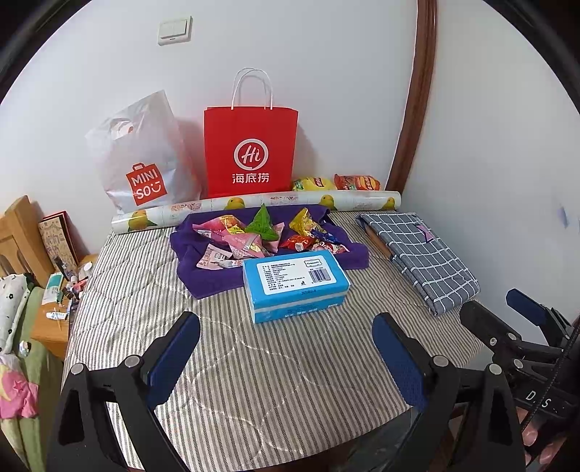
To get the white plastic bag seen at x=137, y=150 out of the picture by the shortest sideways route, do I slide it left or right? Left.
Rotating the image by a half turn, which half holds the white plastic bag seen at x=137, y=150, left or right? Right.
Considering only the printed paper roll seen at x=339, y=200 and the blue tissue pack seen at x=286, y=285, is the printed paper roll seen at x=339, y=200 in the foreground or the background? The background.
